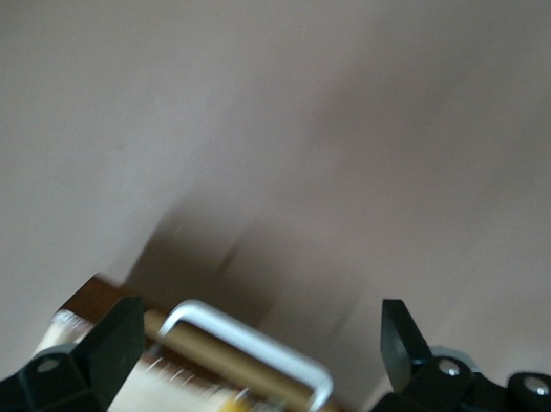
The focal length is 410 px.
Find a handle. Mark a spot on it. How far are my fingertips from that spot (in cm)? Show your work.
Where the fingertips would meet: at (266, 309), depth ≈ 16.4 cm
Handle: at (200, 315), depth ≈ 35.4 cm
Ahead = object depth − fingertip depth = 35.4 − 16.4 = 19.0 cm
Right of the fingertips ≈ -7.0 cm
Down from the fingertips ≈ 7.4 cm
Straight-line distance = √(ahead² + right² + down²) = √(19.0² + (-7.0)² + 7.4²) = 21.6 cm
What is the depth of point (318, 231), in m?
0.50
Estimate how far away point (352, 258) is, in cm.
51.1
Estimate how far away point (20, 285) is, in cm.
49.7
